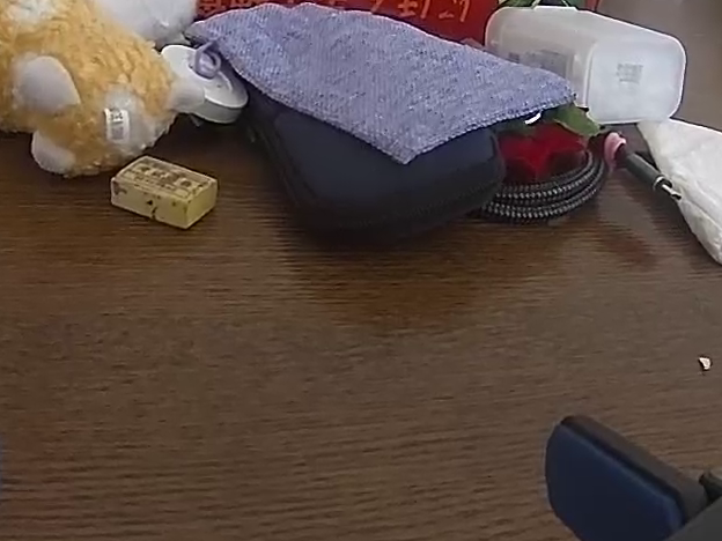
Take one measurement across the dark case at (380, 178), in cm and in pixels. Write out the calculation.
Physical size: about 8.0 cm
Edge pixels: (267, 161), (492, 195)
Apparent size = sqrt((492 - 267)^2 + (195 - 161)^2) = 228 px
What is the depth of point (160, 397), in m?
0.222
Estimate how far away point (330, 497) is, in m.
0.198
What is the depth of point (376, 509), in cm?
19.5
